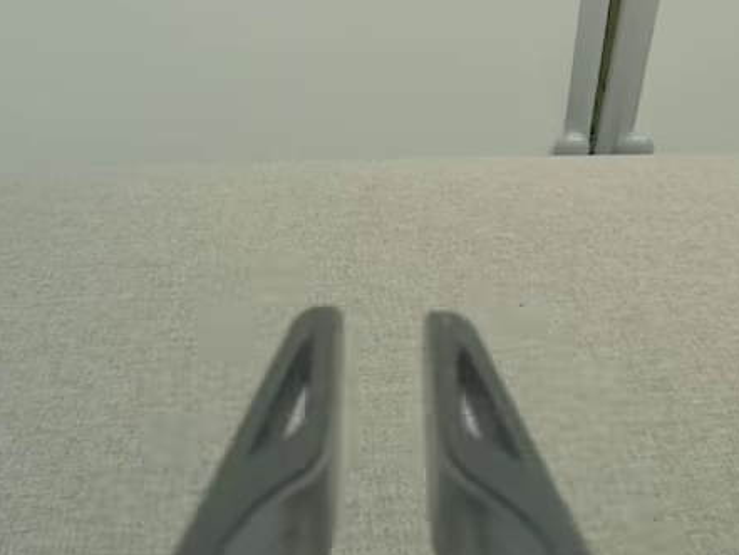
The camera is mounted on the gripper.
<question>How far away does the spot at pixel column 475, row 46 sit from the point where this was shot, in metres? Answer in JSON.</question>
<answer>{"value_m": 0.846}</answer>
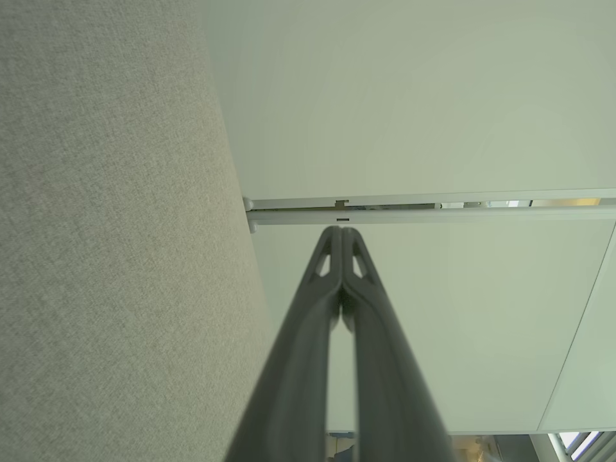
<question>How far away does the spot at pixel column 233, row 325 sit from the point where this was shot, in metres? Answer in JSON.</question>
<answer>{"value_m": 0.398}</answer>
